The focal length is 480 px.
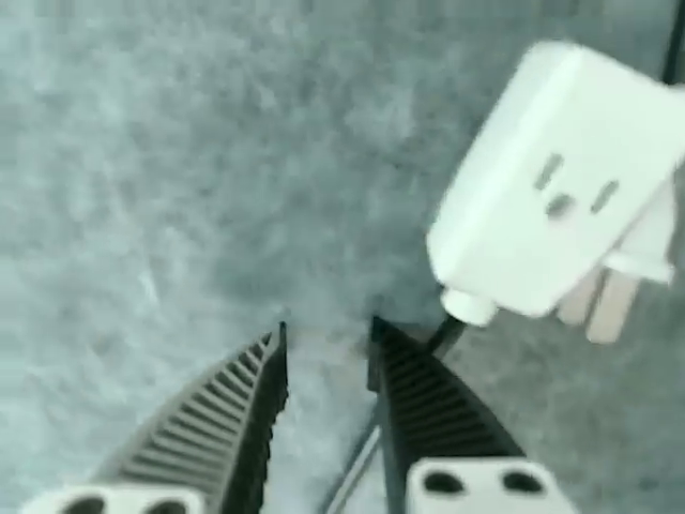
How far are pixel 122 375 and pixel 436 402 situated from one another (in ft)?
0.302

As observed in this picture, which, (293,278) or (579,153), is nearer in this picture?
(579,153)

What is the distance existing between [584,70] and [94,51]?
3.86 inches

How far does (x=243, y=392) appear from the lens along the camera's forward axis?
0.330 ft

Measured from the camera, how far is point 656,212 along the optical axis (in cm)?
10.2

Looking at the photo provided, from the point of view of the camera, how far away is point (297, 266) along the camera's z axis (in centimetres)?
12.4

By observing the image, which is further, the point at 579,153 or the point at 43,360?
the point at 43,360

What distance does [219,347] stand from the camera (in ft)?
0.439

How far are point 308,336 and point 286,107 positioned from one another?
0.060 m

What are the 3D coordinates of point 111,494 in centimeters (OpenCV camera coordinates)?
(-3.4, 3.5, 7.1)

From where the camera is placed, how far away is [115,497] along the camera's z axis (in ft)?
0.233

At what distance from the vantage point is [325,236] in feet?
0.395

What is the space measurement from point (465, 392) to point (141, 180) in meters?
0.087

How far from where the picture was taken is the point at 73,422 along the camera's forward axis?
14.6cm

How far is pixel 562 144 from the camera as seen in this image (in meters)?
0.091

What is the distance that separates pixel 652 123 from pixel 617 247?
2.7 centimetres

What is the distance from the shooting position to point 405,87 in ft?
0.349

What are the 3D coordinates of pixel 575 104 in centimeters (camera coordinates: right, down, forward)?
(4.3, -2.8, 8.8)

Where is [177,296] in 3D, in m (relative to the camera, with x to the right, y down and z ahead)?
(-0.043, 0.010, 0.128)

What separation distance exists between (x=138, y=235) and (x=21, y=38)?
0.158 feet
